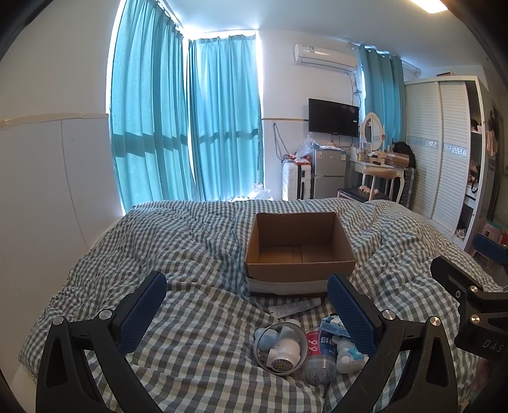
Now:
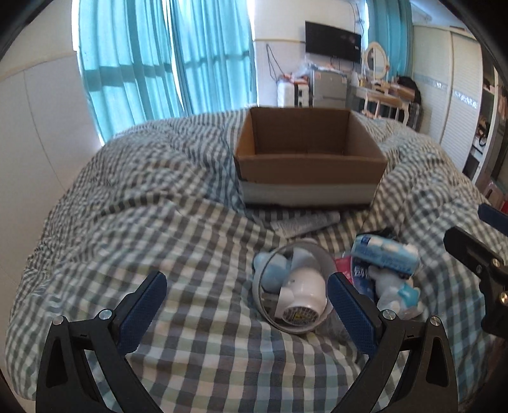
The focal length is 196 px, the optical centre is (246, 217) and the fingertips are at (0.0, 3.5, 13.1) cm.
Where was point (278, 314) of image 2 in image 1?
[268, 364]
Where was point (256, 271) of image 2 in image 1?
[255, 339]
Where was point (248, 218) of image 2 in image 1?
[252, 304]
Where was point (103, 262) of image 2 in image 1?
[156, 327]
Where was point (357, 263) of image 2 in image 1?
[324, 334]
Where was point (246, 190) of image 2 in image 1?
[251, 283]
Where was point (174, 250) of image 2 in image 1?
[205, 324]
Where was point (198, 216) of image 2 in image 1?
[218, 302]
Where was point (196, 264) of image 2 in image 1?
[219, 333]
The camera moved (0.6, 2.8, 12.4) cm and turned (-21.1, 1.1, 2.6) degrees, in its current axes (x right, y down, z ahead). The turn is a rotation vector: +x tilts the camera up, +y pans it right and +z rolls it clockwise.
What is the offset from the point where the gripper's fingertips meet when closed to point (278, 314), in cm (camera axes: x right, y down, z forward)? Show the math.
Match in image 1: (268, 364)
Lens distortion: too large to triangulate
Depth ≈ 15.7 cm
Right of the camera ≈ 2.9 cm
Down from the camera ≈ 8.6 cm
Offset = (right, down, depth) - fingertips = (2.9, 8.6, 15.7) - (0.0, 3.5, 13.1) = (2.9, 5.1, 2.6) cm
Would closing now pinch that exact spot? no
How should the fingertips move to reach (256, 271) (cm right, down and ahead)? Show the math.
Match in image 1: (255, 339)
Lens distortion: too large to triangulate
Depth ≈ 18.3 cm
Right of the camera = (x - centre x) * depth / focal length = (256 - 246) * 18.3 / 196 = 0.9 cm
Down from the camera = (y - centre y) * depth / focal length = (271 - 217) * 18.3 / 196 = 5.0 cm
Offset = (right, down, depth) - fingertips = (0.9, 5.0, 18.3) - (0.0, 3.5, 13.1) = (0.9, 1.5, 5.2) cm
Would closing now pinch that exact spot? no
